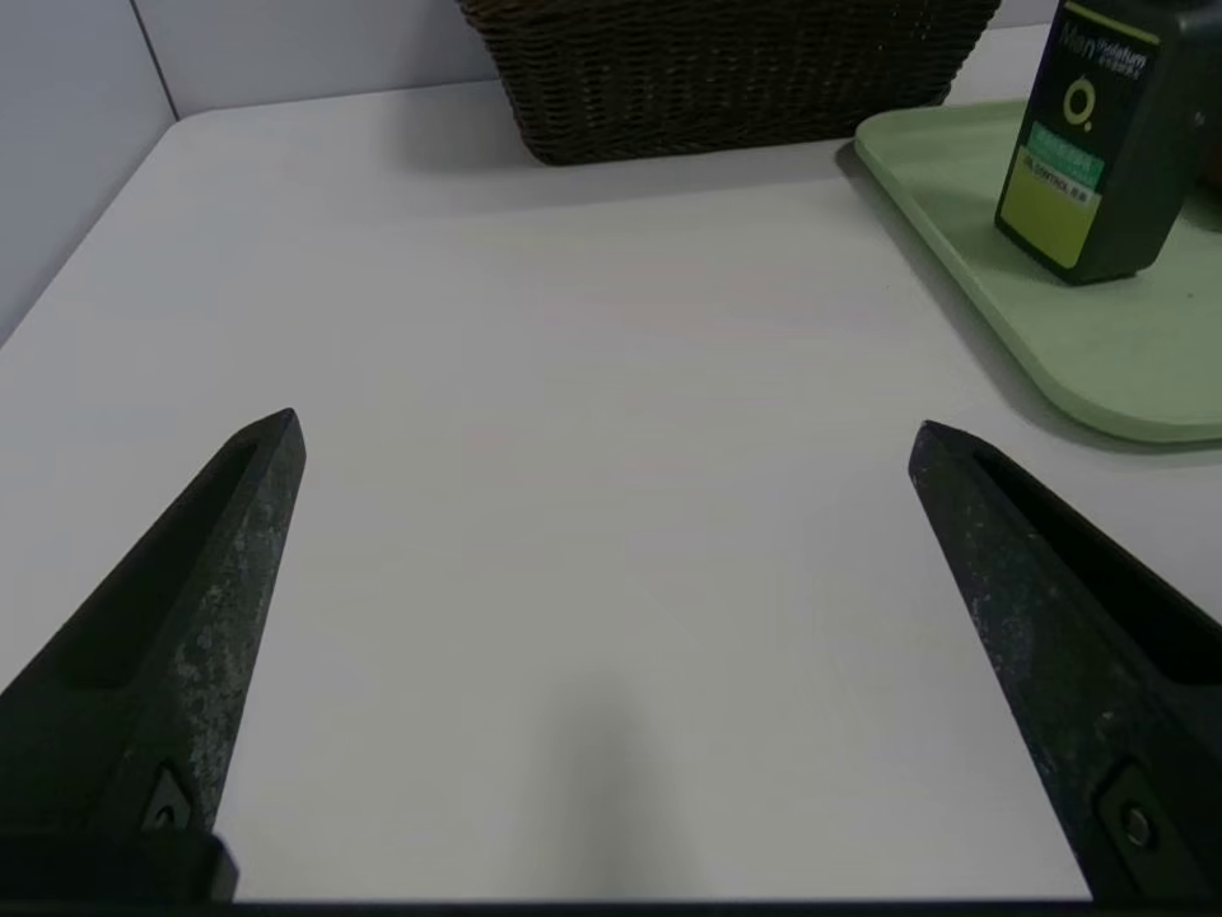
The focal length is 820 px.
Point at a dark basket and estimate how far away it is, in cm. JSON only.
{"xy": [642, 78], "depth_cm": 41.9}
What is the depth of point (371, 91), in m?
0.59
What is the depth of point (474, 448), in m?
0.30
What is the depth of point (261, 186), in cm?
49.2
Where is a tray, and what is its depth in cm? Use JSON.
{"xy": [1197, 352], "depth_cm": 29.3}
